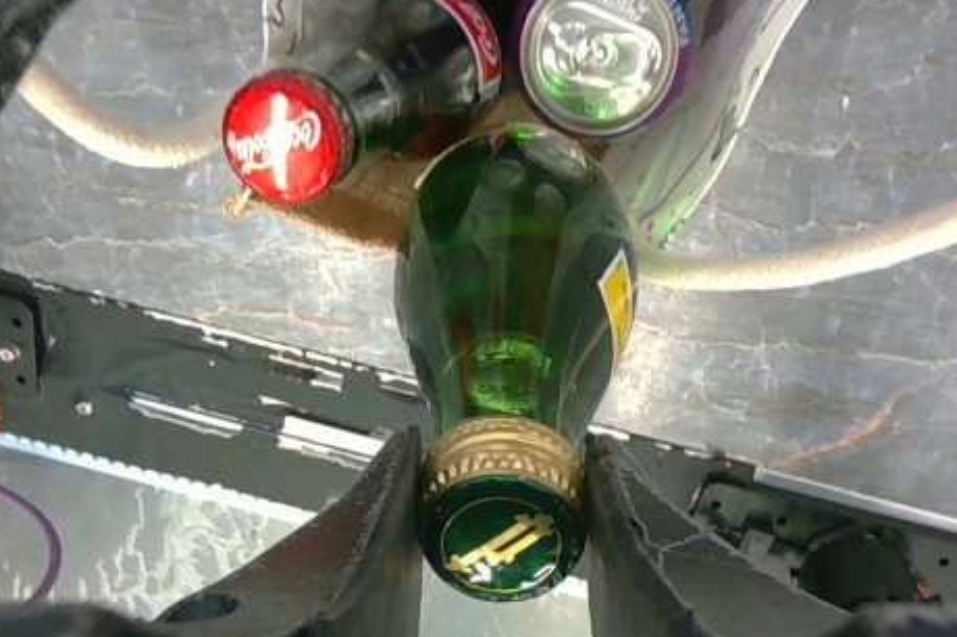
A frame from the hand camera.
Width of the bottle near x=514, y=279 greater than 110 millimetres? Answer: no
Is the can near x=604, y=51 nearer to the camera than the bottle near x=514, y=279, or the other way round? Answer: bottle
